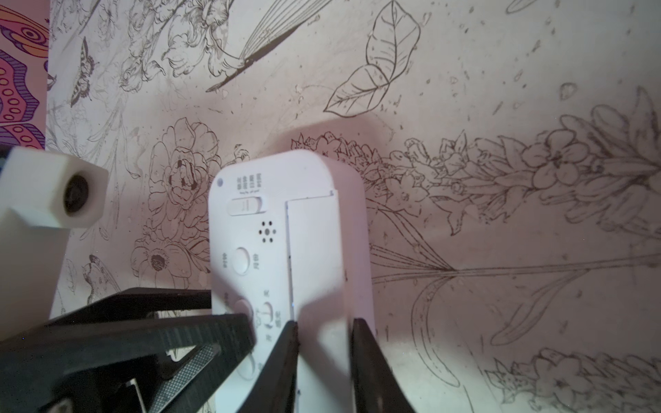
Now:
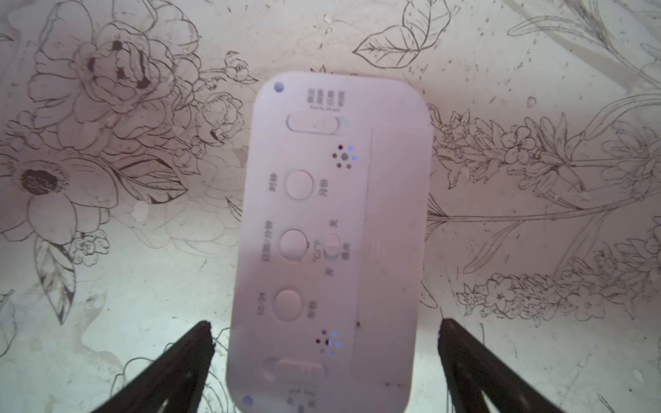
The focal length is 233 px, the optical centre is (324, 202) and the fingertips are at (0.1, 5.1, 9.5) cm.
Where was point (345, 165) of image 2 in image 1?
[268, 239]
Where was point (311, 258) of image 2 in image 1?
[255, 325]
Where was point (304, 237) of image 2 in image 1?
[249, 305]
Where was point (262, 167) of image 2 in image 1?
[217, 249]
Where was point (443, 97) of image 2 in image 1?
[427, 125]
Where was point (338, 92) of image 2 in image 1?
[256, 175]
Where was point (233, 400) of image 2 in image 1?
out of view
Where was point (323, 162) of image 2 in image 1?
[253, 239]
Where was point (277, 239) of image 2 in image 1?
[232, 308]
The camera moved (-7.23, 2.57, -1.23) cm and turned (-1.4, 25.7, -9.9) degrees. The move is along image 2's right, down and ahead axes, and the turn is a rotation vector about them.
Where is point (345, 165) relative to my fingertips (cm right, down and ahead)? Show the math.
Same point in image 1: (268, 239)
Lens distortion: small
Corrected for the turn = (268, 239) rotated by (1.4, -25.7, 9.9) degrees = (128, 218)
Disparity in x = 128 - 345 = -217 px
Pixels from centre = 128 - 324 = -196 px
Depth = (focal length * move right - pixels from centre * move ahead) / disparity = (233 * (-7.23) - (-196) * (-1.23)) / (-217) = (-1684.59 - 241.08) / (-217) = -1925.67 / (-217) = 8.9 cm
Right of the camera = (x - centre x) * depth / focal length = (345 - 324) * 8.9 / 233 = 0.8 cm
Down from the camera = (y - centre y) * depth / focal length = (165 - 202) * 8.9 / 233 = -1.4 cm
From the fingertips = (right, down, depth) - fingertips = (0.8, -1.4, 8.9) - (0.1, 5.1, 9.5) = (0.7, -6.5, -0.6) cm
Between the fingers? no
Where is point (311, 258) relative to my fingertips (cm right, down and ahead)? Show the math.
Same point in image 1: (255, 325)
Lens distortion: small
Corrected for the turn = (255, 325) rotated by (1.4, -25.7, 9.9) degrees = (86, 327)
Disparity in x = 86 - 311 = -225 px
Pixels from centre = 86 - 324 = -238 px
Depth = (focal length * move right - pixels from centre * move ahead) / disparity = (233 * (-7.23) - (-238) * (-1.23)) / (-225) = (-1684.59 - 292.74) / (-225) = -1977.33 / (-225) = 8.8 cm
Right of the camera = (x - centre x) * depth / focal length = (311 - 324) * 8.8 / 233 = -0.5 cm
Down from the camera = (y - centre y) * depth / focal length = (258 - 202) * 8.8 / 233 = 2.1 cm
From the fingertips = (right, down, depth) - fingertips = (-0.5, 2.1, 8.8) - (0.1, 5.1, 9.5) = (-0.6, -3.0, -0.7) cm
Between the fingers? no
